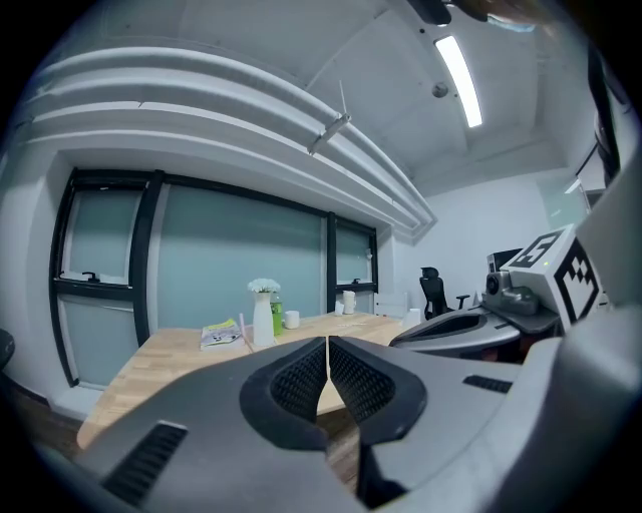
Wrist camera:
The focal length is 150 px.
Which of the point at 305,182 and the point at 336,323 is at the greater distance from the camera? the point at 305,182
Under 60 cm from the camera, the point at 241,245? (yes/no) no
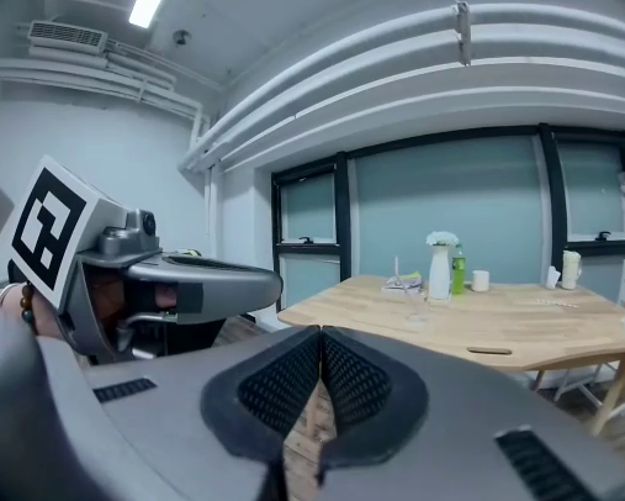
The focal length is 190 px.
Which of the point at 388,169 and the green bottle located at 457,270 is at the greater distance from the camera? the point at 388,169
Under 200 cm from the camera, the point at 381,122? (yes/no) yes
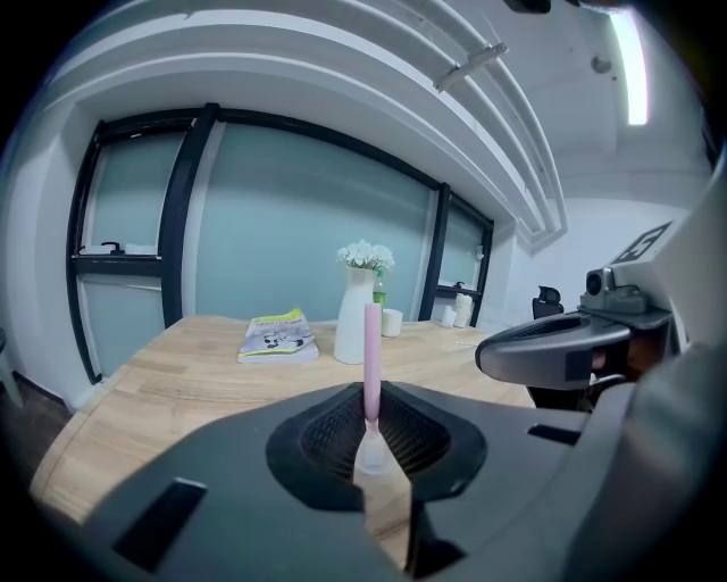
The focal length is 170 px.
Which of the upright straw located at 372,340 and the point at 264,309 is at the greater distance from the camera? the point at 264,309
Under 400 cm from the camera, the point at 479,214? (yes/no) yes
